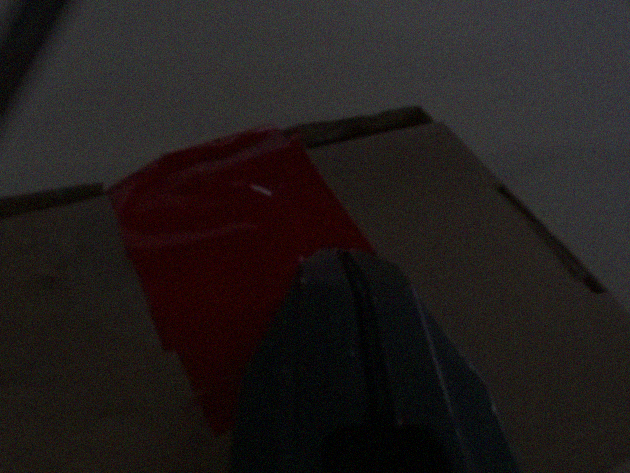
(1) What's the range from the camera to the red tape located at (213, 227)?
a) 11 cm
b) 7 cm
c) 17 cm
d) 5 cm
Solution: a) 11 cm
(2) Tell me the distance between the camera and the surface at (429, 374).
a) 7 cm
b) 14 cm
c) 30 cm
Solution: a) 7 cm
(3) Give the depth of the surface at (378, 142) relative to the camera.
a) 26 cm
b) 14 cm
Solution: b) 14 cm
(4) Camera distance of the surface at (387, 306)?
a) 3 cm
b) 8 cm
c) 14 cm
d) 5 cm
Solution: b) 8 cm
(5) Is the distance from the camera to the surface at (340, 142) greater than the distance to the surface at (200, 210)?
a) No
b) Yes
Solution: b) Yes
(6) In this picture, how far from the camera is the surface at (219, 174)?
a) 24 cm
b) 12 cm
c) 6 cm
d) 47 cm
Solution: b) 12 cm
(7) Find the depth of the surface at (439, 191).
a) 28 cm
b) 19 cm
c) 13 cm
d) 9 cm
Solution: c) 13 cm
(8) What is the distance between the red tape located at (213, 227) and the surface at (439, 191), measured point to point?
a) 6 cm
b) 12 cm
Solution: a) 6 cm
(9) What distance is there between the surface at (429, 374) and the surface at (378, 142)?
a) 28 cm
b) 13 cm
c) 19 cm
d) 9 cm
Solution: d) 9 cm
